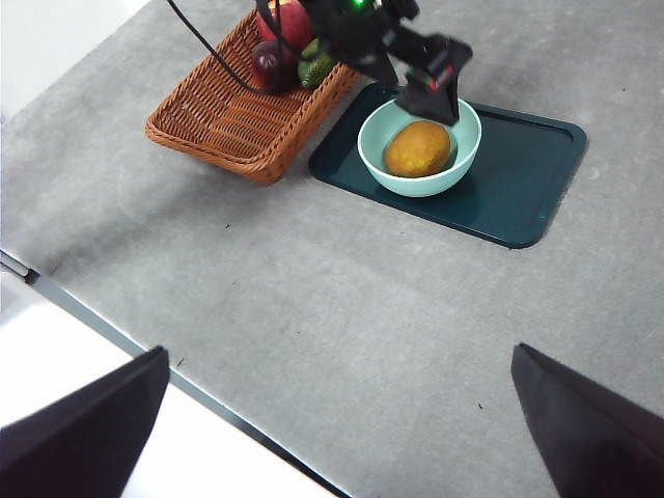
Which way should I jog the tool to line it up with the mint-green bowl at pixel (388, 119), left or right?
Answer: right
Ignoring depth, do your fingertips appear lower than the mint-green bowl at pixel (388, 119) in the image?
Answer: yes
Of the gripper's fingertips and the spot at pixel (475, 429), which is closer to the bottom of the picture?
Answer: the spot at pixel (475, 429)
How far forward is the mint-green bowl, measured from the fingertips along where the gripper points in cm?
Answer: 40.6
